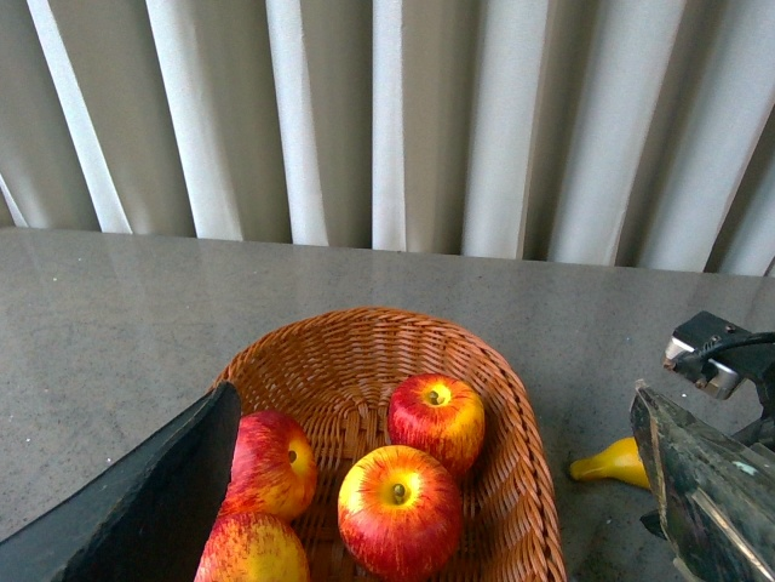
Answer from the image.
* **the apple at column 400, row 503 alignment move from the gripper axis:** left 1 mm and down 163 mm
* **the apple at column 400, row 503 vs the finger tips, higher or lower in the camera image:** lower
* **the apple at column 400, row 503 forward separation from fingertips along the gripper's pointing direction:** 97 mm
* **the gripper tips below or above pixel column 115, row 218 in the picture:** below
